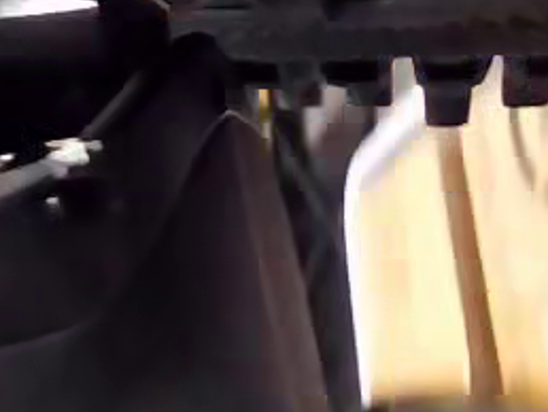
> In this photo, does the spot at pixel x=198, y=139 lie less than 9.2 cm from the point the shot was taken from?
yes
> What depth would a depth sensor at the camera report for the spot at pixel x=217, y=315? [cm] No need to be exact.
roughly 7 cm
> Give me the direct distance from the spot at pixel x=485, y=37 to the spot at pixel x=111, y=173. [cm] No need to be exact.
roughly 4 cm
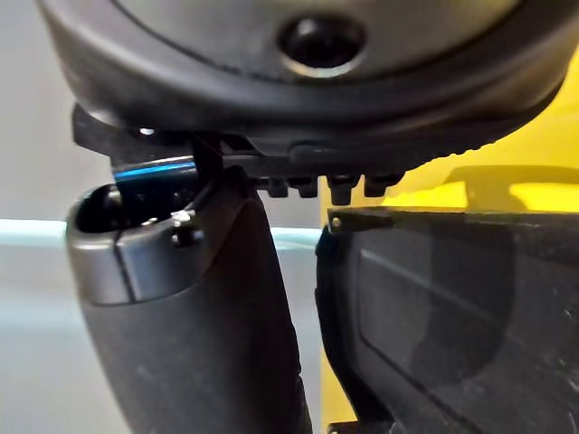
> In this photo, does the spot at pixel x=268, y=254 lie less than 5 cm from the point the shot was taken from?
no
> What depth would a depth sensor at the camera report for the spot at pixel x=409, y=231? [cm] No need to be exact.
roughly 8 cm
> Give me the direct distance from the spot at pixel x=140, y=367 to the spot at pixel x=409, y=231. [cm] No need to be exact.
roughly 8 cm
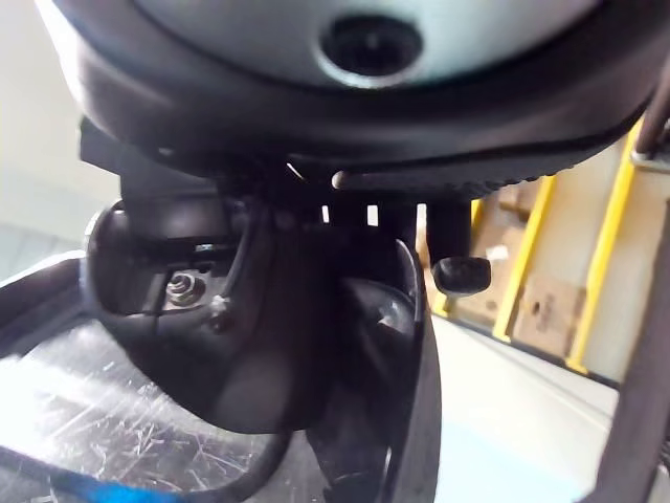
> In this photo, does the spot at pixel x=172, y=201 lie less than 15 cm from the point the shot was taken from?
yes
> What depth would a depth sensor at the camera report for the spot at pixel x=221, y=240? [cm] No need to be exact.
roughly 7 cm
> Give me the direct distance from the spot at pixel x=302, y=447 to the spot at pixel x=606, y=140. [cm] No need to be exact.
roughly 10 cm
